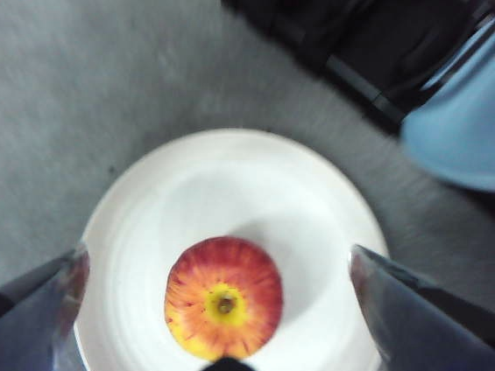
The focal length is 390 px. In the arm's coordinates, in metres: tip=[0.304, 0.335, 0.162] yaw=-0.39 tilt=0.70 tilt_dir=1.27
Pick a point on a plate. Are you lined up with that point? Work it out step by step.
Plate: at (232, 199)
Where the gripper would land if lowered straight down: (230, 275)
Gap right in the picture ≈ -0.001 m
Gap up in the picture ≈ 0.058 m
Picture right, in the arm's axes = (cos(yaw), sin(yaw)) = (cos(-0.39), sin(-0.39)) = (0.925, -0.380)
Picture up, in the arm's axes = (-sin(yaw), cos(yaw)) = (0.380, 0.925)
Move = gap right * picture right + gap up * picture up = -0.001 * (0.925, -0.380) + 0.058 * (0.380, 0.925) = (0.021, 0.054) m
Target = tip + move = (0.304, 0.335) + (0.021, 0.054) = (0.325, 0.389) m
Length of the move = sqrt(0.021^2 + 0.054^2) = 0.058 m
Lined up (within 0.02 m)? 0.058 >= 0.02, so no
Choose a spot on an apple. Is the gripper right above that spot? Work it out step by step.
Apple: at (223, 297)
Where the gripper would land if lowered straight down: (230, 275)
Gap right in the picture ≈ -0.004 m
Gap up in the picture ≈ -0.010 m
Picture right, in the arm's axes = (cos(yaw), sin(yaw)) = (cos(-0.39), sin(-0.39)) = (0.925, -0.380)
Picture up, in the arm's axes = (-sin(yaw), cos(yaw)) = (0.380, 0.925)
Move = gap right * picture right + gap up * picture up = -0.004 * (0.925, -0.380) + (-0.010) * (0.380, 0.925) = (-0.007, -0.008) m
Target = tip + move = (0.304, 0.335) + (-0.007, -0.008) = (0.297, 0.327) m
Length of the move = sqrt((-0.007)^2 + (-0.008)^2) = 0.011 m
Lined up (within 0.02 m)? 0.011 < 0.02, so yes
